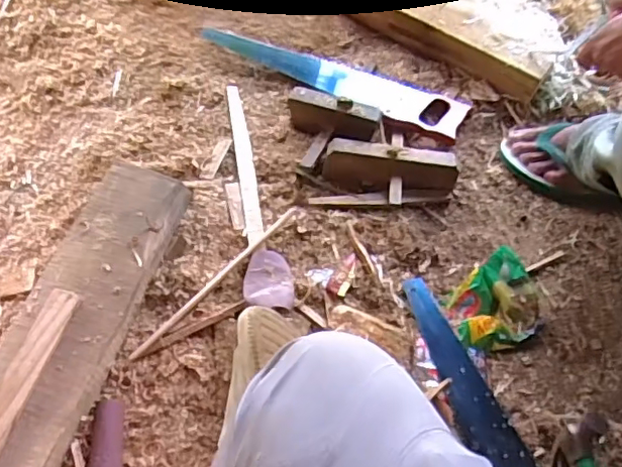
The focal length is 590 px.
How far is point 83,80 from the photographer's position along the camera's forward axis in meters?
0.995

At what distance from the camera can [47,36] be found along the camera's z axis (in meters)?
1.028

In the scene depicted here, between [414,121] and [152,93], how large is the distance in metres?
0.431

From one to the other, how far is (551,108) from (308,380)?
0.708 meters

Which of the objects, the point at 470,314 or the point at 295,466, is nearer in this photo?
the point at 295,466

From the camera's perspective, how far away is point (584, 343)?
0.758 metres

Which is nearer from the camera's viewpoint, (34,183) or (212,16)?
(34,183)

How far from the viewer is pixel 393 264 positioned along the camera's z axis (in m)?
0.818

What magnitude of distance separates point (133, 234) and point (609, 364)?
63.5 centimetres

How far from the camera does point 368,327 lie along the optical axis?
754mm

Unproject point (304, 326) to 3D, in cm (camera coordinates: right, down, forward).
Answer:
(-0.9, 12.1, 76.2)

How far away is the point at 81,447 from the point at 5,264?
0.300 m

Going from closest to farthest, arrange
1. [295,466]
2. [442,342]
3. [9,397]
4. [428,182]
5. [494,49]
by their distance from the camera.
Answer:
[295,466]
[9,397]
[442,342]
[428,182]
[494,49]

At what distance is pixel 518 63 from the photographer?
3.141 ft

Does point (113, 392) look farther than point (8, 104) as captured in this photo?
No

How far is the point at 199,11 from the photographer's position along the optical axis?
3.494 ft

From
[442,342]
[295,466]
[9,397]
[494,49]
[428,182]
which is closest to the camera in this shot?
[295,466]

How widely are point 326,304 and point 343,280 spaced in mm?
41

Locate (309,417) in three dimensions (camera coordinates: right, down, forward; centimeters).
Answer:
(-0.1, 15.0, 47.8)

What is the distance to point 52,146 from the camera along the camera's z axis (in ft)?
3.089

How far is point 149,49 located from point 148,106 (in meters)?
0.132

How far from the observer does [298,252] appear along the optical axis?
820 mm

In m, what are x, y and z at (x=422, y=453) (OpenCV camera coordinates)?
(0.087, 0.172, 0.457)
